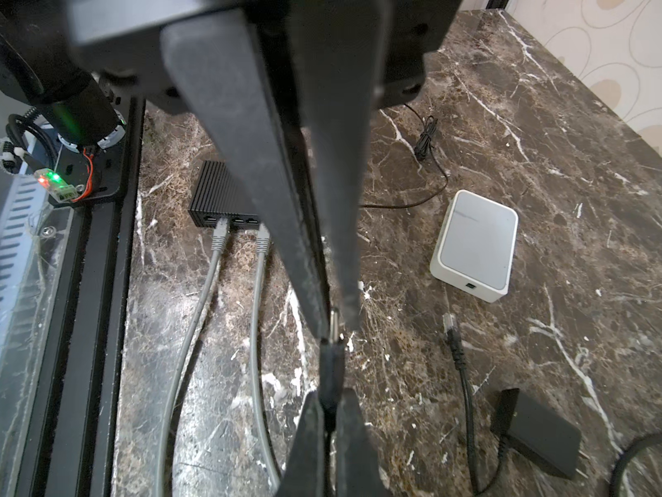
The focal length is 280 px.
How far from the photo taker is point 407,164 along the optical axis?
1.186 ft

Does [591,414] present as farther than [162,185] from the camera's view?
No

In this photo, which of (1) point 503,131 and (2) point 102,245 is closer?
(2) point 102,245

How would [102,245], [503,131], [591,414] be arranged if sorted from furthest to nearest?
[503,131] → [102,245] → [591,414]

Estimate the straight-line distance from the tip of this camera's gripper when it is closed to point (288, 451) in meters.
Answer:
0.155

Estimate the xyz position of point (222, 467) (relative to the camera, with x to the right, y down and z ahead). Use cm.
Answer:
(-8.0, 15.1, 20.6)

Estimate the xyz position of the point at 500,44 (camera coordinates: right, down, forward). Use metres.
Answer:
(0.319, -0.359, 0.520)

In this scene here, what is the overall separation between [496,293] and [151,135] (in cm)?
43.6

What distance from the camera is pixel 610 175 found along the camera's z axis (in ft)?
1.229

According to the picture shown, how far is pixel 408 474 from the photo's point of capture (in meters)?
0.211

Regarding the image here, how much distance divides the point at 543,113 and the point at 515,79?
82mm

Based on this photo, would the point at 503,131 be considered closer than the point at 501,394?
No

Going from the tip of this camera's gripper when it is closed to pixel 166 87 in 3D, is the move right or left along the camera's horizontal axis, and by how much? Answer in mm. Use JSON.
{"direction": "left", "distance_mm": 39}

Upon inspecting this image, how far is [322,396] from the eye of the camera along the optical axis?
8.4 cm

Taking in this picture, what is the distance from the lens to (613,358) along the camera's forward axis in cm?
26.0

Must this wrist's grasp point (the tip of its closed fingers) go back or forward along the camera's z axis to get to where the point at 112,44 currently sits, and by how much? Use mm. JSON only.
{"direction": "back", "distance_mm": 38}

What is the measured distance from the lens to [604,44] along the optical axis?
1.550 ft

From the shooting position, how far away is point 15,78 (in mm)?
233

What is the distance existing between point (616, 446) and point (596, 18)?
625mm

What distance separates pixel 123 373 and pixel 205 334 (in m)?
0.068

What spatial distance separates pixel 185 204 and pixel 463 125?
388 millimetres

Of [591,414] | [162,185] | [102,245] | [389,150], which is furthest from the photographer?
[389,150]

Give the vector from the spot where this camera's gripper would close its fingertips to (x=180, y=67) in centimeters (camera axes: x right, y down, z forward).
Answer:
(-3.1, -8.5, -3.7)

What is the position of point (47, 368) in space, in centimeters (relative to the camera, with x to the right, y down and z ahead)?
(-23.2, 9.2, 22.8)

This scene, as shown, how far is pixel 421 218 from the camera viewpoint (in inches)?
12.71

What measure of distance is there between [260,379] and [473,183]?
32.3 centimetres

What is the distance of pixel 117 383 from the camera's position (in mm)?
228
